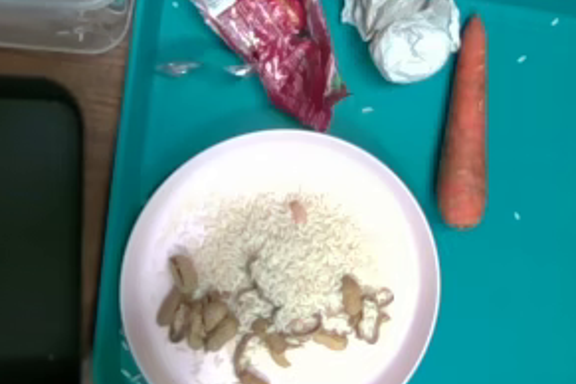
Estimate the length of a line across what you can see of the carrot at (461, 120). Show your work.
Real size ~ 12.1 cm
Endpoints: (461, 30), (461, 228)
Size in the image = 228 - 30 = 198 px
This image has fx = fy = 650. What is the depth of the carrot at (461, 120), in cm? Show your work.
Distance from the camera = focal length * real size / size in the image = 650 * 12.1 / 198 = 39.7 cm
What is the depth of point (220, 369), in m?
0.38
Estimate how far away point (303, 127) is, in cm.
38.9
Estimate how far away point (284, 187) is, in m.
0.38
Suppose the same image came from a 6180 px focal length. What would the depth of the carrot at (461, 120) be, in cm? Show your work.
Distance from the camera = focal length * real size / size in the image = 6180 * 12.1 / 198 = 377.7 cm
